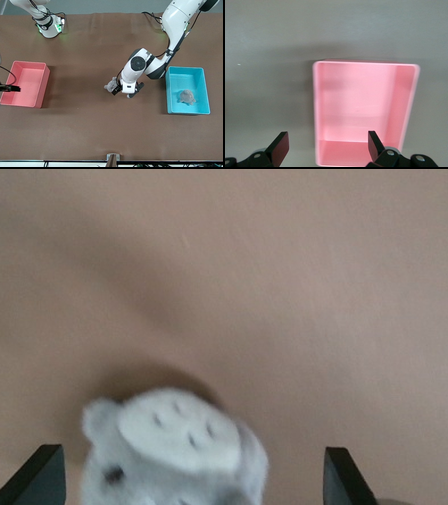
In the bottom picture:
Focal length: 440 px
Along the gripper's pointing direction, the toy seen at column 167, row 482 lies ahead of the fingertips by 1.1 in.
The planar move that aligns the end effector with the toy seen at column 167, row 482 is 0.5 in to the left and 0.7 in down.
